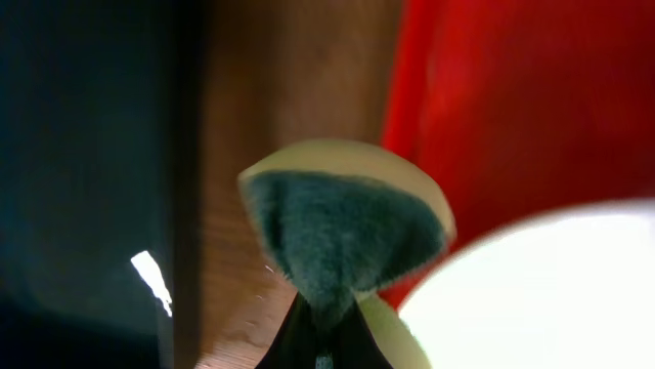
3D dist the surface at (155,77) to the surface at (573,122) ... 200mm
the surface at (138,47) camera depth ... 172mm
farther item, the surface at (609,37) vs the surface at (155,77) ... the surface at (155,77)
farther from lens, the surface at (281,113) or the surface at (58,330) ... the surface at (58,330)
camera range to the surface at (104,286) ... 209mm
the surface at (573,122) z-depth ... 138mm
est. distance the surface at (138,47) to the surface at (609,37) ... 215mm
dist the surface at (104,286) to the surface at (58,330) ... 57mm
